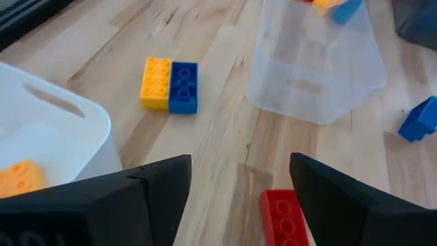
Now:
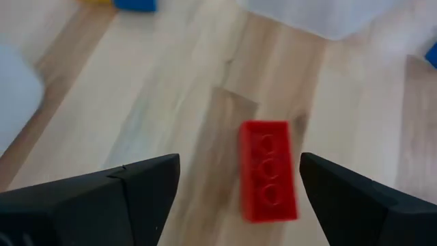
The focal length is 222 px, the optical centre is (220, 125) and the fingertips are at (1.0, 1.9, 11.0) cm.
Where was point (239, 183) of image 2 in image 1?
[264, 239]
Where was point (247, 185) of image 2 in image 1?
[271, 240]
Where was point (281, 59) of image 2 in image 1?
[286, 141]
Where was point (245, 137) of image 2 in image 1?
[266, 201]
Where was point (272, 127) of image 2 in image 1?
[285, 194]
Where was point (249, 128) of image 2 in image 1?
[268, 194]
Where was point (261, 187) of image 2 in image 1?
[282, 242]
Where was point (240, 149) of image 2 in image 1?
[262, 212]
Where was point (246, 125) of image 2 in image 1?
[265, 192]
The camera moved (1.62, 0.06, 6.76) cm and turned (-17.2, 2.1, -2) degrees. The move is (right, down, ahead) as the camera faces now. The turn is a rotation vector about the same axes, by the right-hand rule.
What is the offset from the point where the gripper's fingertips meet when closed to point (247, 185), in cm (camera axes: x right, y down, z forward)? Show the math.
Same point in image 1: (271, 240)
Lens distortion: small
With the camera's turn undone = (271, 240) rotated by (17.2, -2.1, 2) degrees = (255, 166)
Parallax in y = 166 - 185 = -19 px
Pixels from centre = 166 - 125 = 41 px
Depth = (focal length × move down - pixels from centre × move ahead) / parallax = (222 × 0.06 - 41 × 6.76) / (-19) = (13.32 - 277.16) / (-19) = -263.84 / (-19) = 13.9 cm
Right of the camera = (x - centre x) × depth / focal length = (247 - 220) × 13.9 / 222 = 1.7 cm
Down from the camera = (y - centre y) × depth / focal length = (185 - 125) × 13.9 / 222 = 3.8 cm
Offset = (right, down, depth) - fingertips = (1.7, 3.8, 13.9) - (1.0, 1.9, 11.0) = (0.7, 1.9, 2.9) cm
If I closed now, would that point be between the fingertips? no
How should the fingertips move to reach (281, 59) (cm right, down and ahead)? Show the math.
Same point in image 1: (286, 141)
Lens distortion: small
With the camera's turn undone = (286, 141) rotated by (17.2, -2.1, 2) degrees = (279, 76)
Parallax in y = 76 - 59 = 17 px
Pixels from centre = 76 - 125 = -49 px
Depth = (focal length × move down - pixels from centre × move ahead) / parallax = (222 × 0.06 - (-49) × 6.76) / 17 = (13.32 - (-331.24)) / 17 = 344.56 / 17 = 20.3 cm
Right of the camera = (x - centre x) × depth / focal length = (281 - 220) × 20.3 / 222 = 5.6 cm
Down from the camera = (y - centre y) × depth / focal length = (59 - 125) × 20.3 / 222 = -6.0 cm
Offset = (right, down, depth) - fingertips = (5.6, -6.0, 20.3) - (1.0, 1.9, 11.0) = (4.6, -7.9, 9.3) cm
If I closed now, would that point be between the fingertips? no
